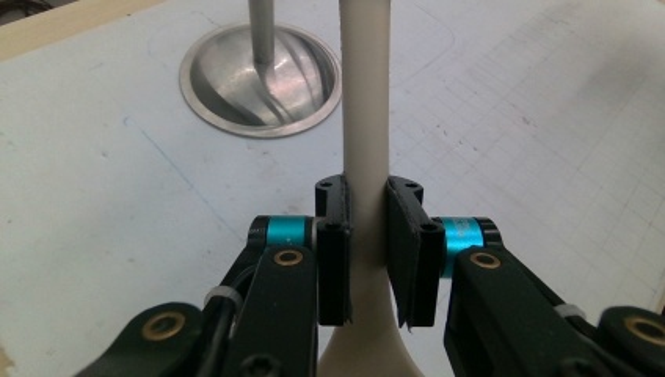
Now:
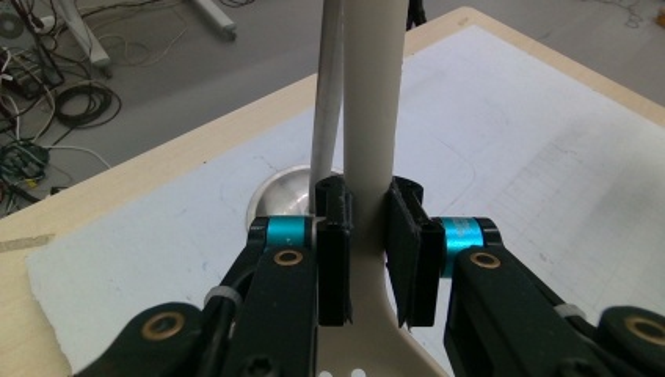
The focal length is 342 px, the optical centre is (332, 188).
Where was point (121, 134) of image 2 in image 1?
hidden
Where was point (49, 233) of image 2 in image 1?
out of view
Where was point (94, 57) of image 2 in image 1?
out of view
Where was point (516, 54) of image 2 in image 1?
out of view
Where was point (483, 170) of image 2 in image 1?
[464, 35]
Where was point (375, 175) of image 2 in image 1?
moved
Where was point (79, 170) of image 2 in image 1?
hidden
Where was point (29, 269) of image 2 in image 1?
out of view
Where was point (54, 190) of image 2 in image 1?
out of view
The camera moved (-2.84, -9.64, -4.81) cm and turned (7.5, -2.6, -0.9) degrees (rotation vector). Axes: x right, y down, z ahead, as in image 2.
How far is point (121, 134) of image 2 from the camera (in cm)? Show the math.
Same point in image 1: hidden, so can't triangulate
Estimated depth ~ 125.5 cm
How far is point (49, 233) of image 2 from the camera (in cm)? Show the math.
Same point in image 1: out of view, so can't triangulate
Estimated depth ~ 34.8 cm
